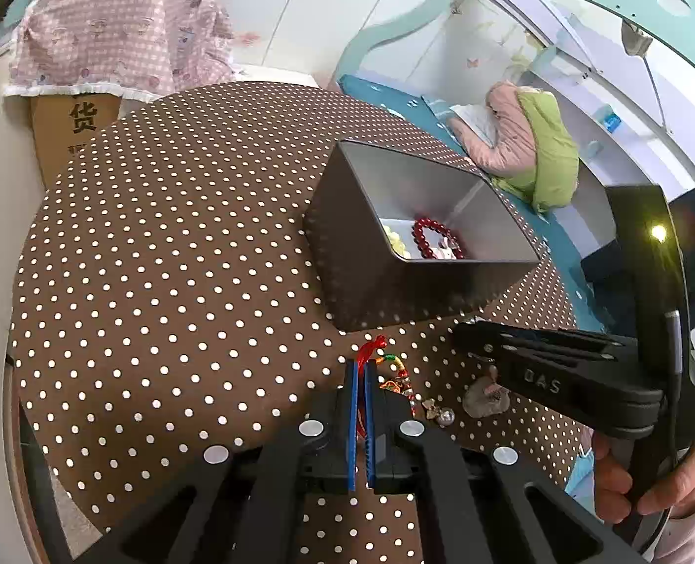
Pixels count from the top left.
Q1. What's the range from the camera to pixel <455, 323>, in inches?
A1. 8 inches, roughly.

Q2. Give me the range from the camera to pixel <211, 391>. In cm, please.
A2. About 13 centimetres.

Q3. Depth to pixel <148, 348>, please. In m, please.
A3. Somewhere near 0.12 metres.

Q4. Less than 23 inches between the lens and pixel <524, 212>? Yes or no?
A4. No.

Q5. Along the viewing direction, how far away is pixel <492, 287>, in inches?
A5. The depth is 7 inches.

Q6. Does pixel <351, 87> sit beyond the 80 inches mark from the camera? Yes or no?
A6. No.

